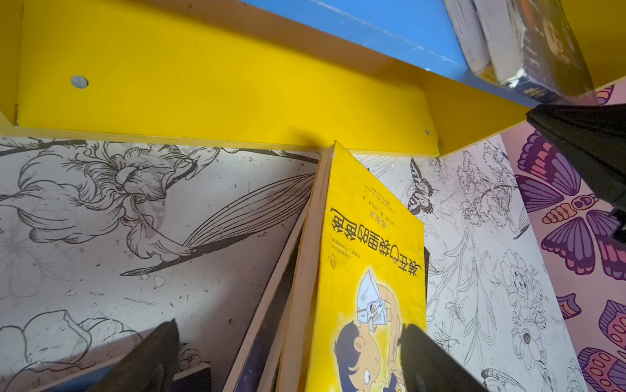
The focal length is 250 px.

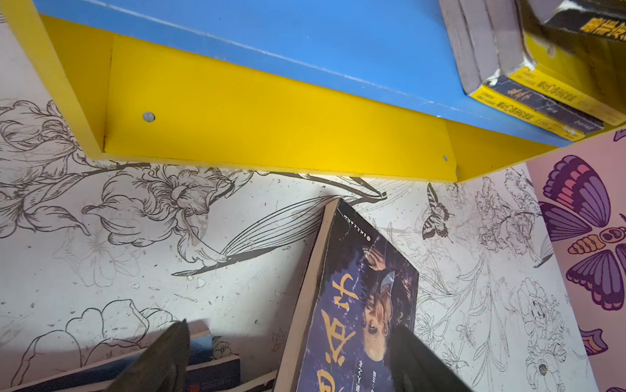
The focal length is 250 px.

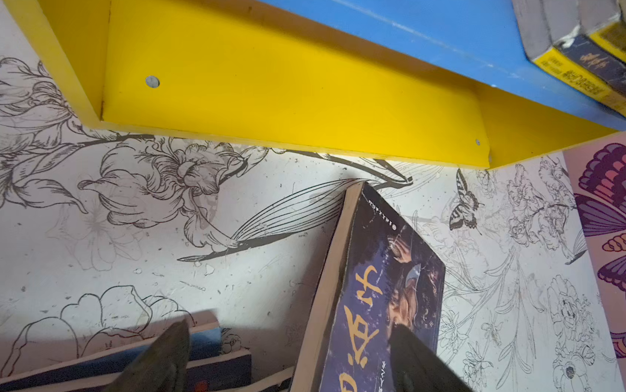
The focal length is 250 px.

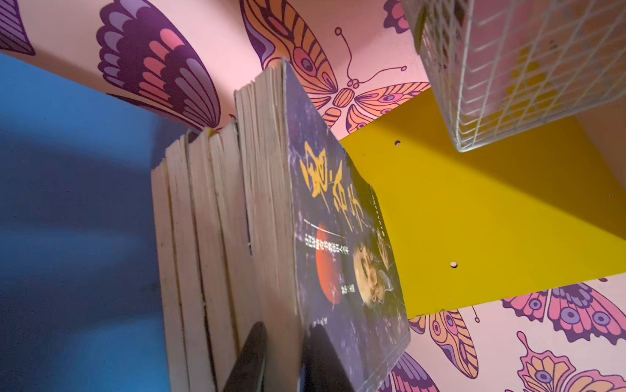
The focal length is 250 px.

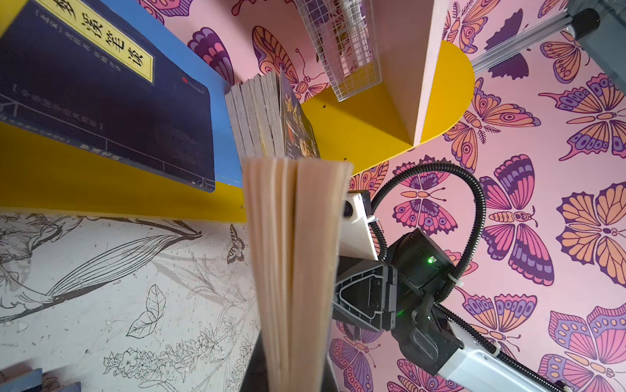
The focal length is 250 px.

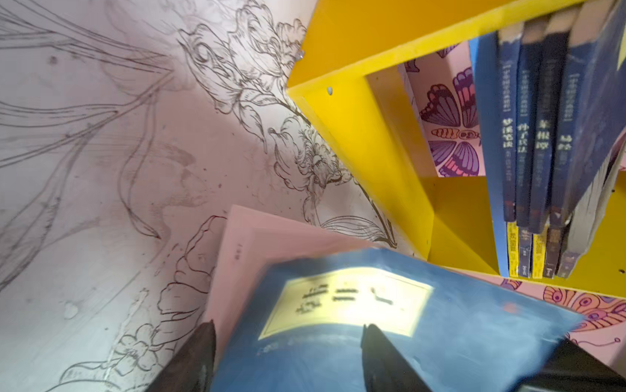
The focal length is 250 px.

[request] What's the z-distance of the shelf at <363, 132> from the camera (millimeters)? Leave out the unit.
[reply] 316
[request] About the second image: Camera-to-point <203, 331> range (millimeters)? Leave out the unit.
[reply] 197
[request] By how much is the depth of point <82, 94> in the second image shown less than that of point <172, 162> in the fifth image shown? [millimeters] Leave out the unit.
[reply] 91
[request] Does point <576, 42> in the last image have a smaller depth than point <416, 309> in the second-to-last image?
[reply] Yes.
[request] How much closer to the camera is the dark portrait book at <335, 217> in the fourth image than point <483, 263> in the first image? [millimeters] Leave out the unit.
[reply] 290
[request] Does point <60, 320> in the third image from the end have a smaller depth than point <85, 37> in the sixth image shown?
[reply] Yes.
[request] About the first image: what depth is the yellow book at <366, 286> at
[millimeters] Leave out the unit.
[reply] 194
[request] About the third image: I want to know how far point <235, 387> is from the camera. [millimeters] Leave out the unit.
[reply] 164
